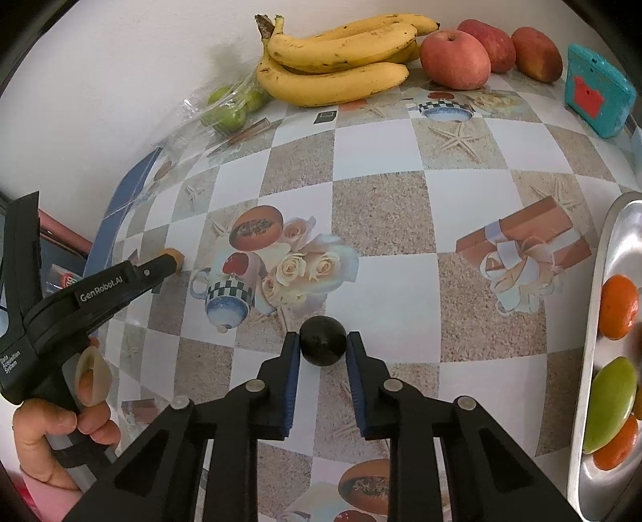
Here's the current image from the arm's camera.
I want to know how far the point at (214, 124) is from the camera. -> 24.8cm, roughly.
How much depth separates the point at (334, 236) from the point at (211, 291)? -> Estimated 2.8cm.
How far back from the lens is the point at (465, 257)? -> Somewhere near 12.2cm.
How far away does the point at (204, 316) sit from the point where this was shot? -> Roughly 18.1cm.
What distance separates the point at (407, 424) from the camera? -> Somewhere near 5.7cm.
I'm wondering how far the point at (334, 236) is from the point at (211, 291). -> I get 10.9cm.
